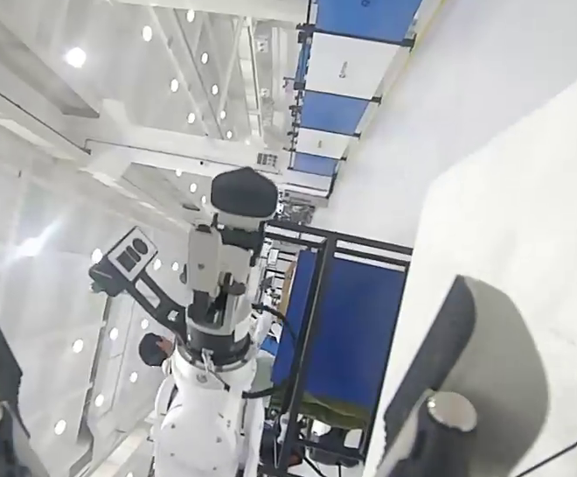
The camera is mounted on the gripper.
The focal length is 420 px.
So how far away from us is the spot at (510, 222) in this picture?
The camera is 19.6 in from the spot at (510, 222).
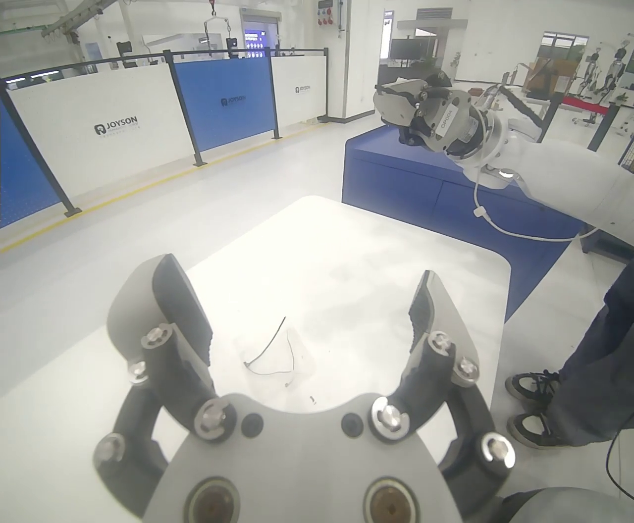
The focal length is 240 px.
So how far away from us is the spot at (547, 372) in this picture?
The camera is 34.4 in from the spot at (547, 372).
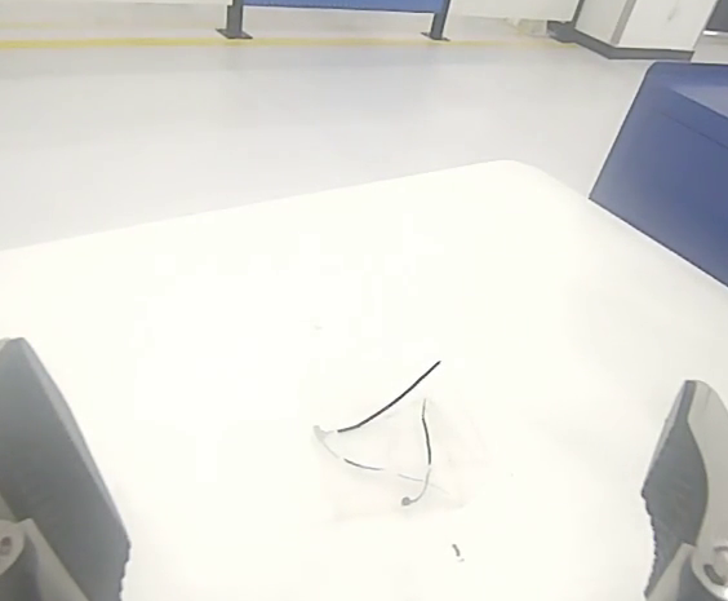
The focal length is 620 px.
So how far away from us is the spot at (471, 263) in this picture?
The camera is 24.3 in from the spot at (471, 263).
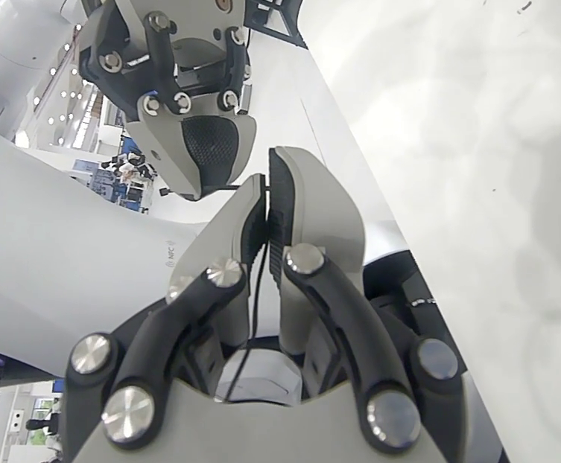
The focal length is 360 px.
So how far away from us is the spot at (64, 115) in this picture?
The camera is 176.7 in from the spot at (64, 115).
